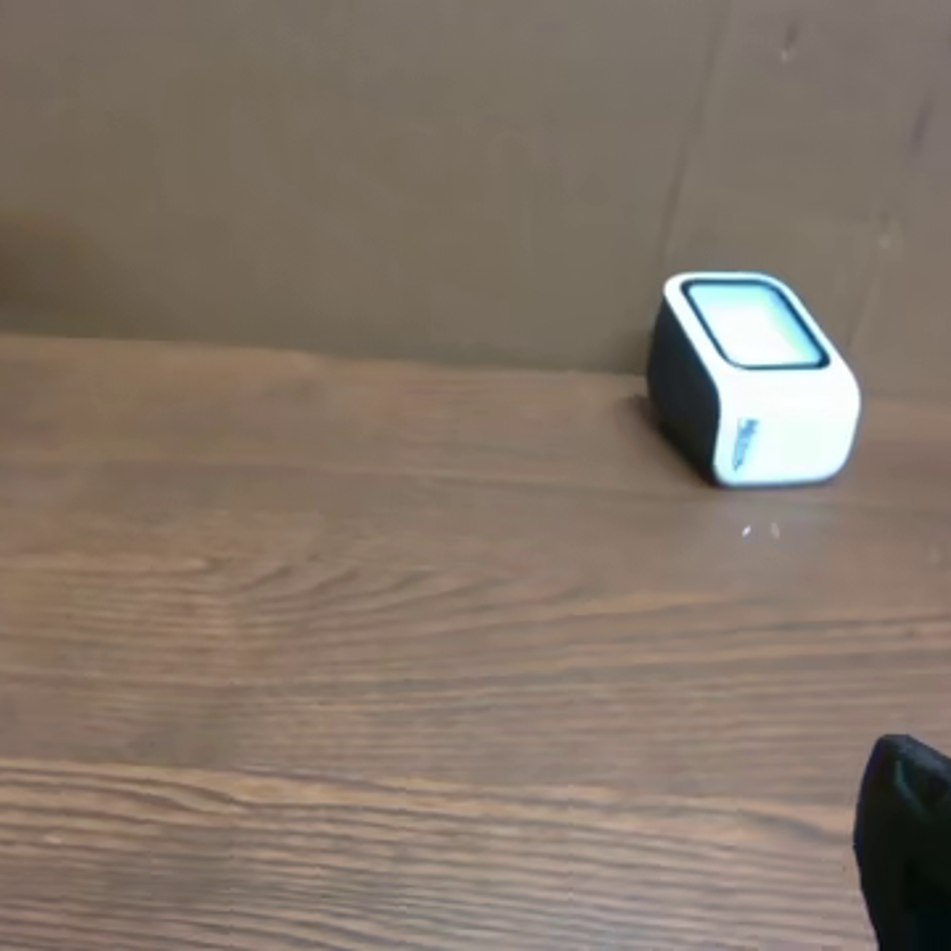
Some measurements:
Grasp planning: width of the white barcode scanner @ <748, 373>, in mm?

For the white barcode scanner @ <748, 373>, the width is 117 mm.

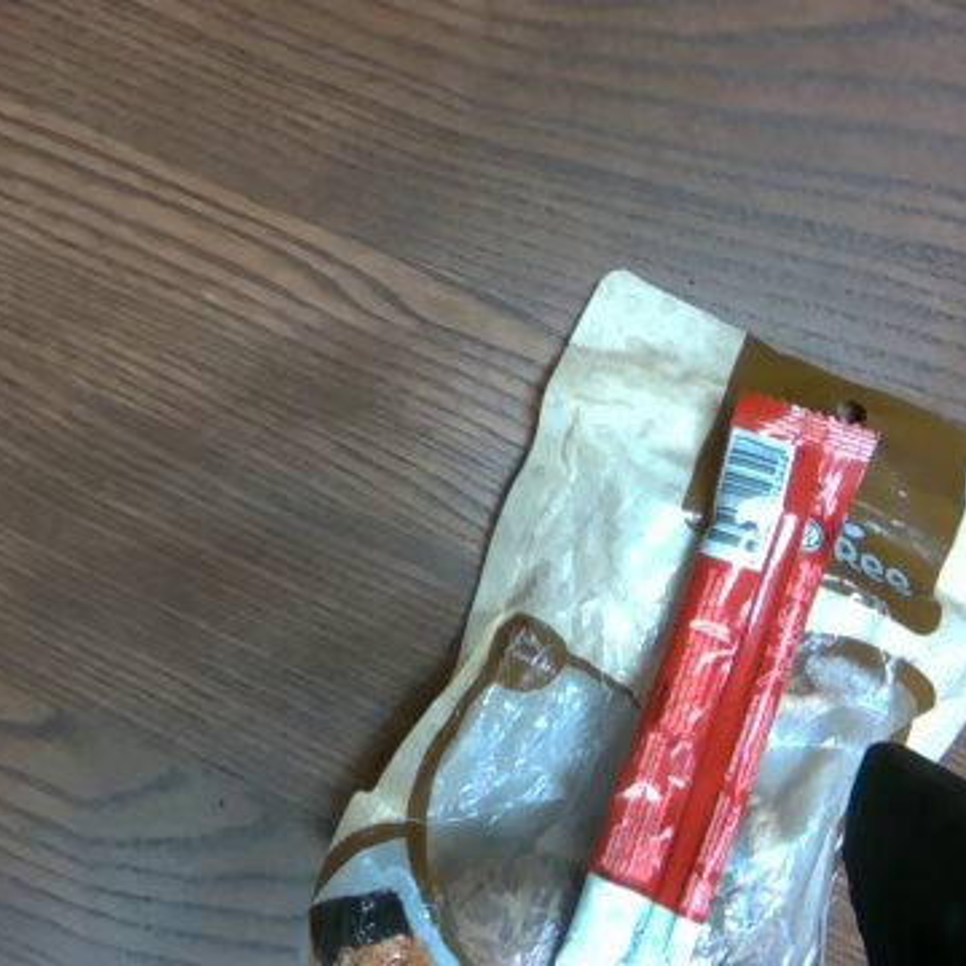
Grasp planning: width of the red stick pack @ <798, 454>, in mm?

For the red stick pack @ <798, 454>, the width is 28 mm.

